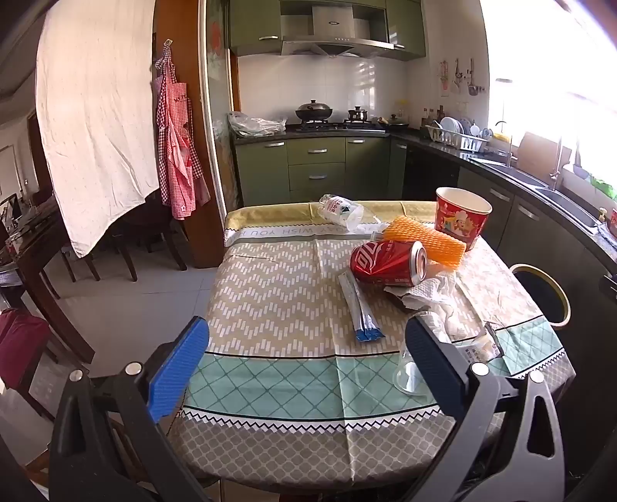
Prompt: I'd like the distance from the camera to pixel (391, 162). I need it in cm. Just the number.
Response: 178.5

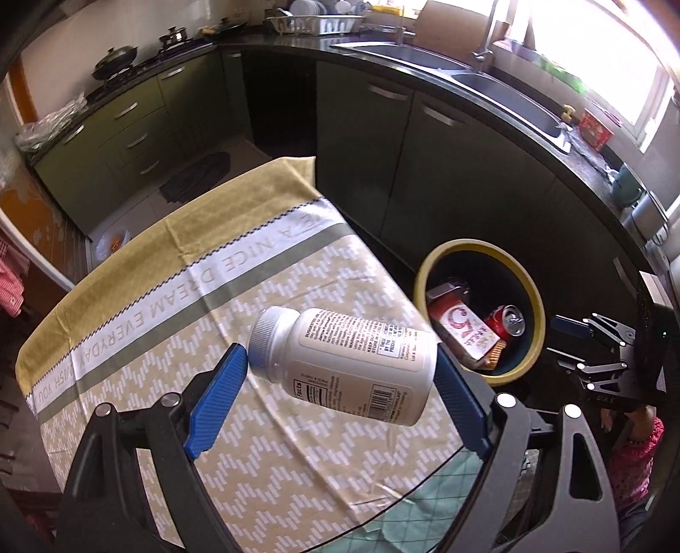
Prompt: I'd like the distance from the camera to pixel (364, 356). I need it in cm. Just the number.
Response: 10.0

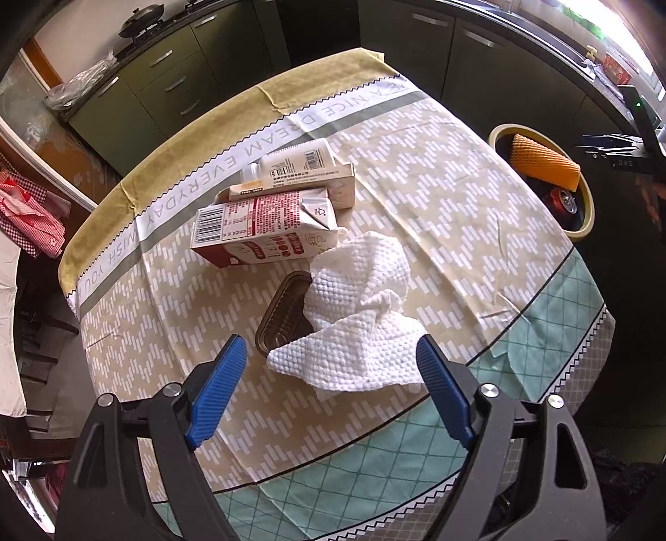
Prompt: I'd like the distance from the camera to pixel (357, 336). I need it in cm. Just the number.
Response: 14.7

